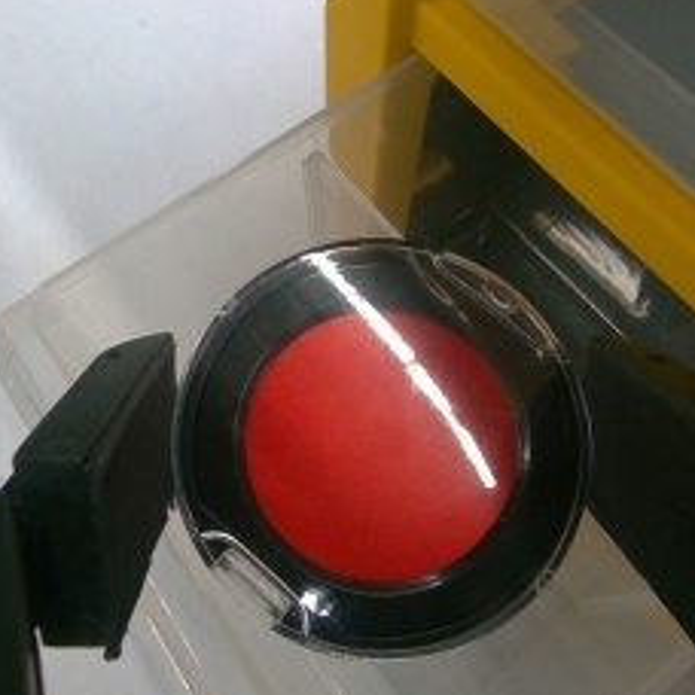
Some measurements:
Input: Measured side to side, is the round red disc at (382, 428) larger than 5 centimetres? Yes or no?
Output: no
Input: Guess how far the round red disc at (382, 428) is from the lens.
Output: Roughly 82 millimetres from the viewpoint.
